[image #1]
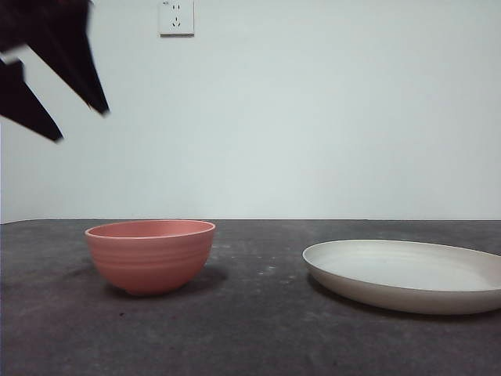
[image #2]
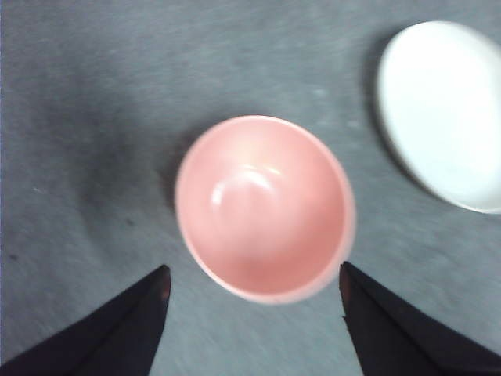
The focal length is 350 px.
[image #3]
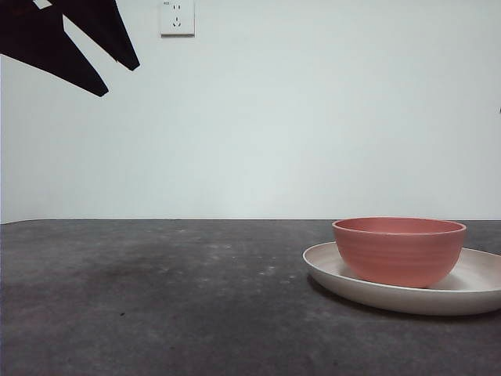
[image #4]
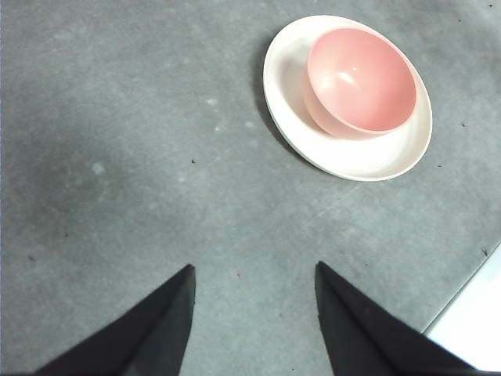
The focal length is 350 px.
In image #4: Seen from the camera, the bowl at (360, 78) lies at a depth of 40.7 cm.
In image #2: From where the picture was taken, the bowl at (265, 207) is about 28.5 cm away.
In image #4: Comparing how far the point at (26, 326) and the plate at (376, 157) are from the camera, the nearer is the point at (26, 326).
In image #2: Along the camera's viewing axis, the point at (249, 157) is 27.6 cm out.
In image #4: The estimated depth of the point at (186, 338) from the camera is 11.1 cm.
